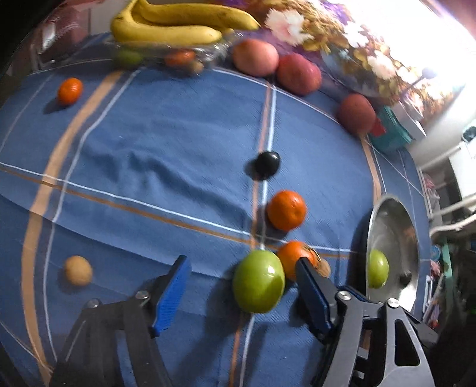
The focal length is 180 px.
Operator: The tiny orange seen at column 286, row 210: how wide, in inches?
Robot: About 1.4in, judging by the image.
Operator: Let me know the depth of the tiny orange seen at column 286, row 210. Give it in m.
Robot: Depth: 0.151m.
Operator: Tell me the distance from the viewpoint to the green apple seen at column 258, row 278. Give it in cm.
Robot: Roughly 12.1cm.
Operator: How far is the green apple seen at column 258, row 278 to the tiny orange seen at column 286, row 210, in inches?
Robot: Straight line: 2.4in.
